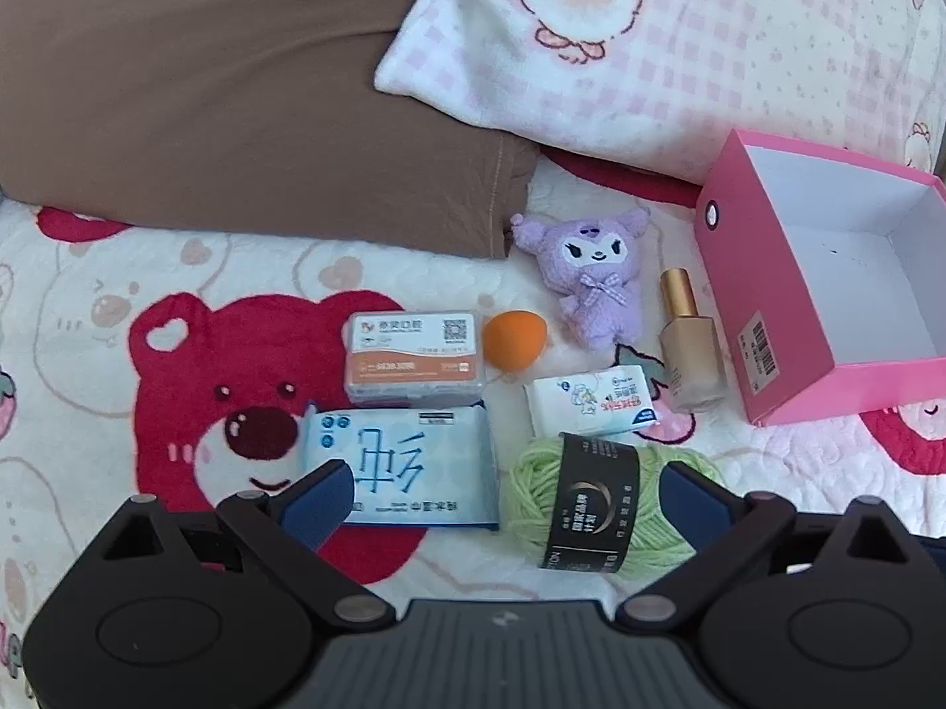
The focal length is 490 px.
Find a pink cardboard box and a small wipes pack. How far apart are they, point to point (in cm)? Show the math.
Pink cardboard box: pixel (858, 296), depth ≈ 39.2 cm
Small wipes pack: pixel (422, 469), depth ≈ 28.8 cm
Gap across the image ≈ 41.9 cm
Depth gap = 39.2 − 28.8 = 10.4 cm
Distance = √(gap across the image² + depth gap²) = √(41.9² + 10.4²) = 43.2 cm
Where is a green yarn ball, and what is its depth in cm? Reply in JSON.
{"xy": [656, 546], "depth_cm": 23.3}
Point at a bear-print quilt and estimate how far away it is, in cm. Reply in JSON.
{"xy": [117, 344], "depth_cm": 31.5}
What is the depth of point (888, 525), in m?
0.07
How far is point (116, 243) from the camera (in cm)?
35.4
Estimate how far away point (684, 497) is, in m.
0.12
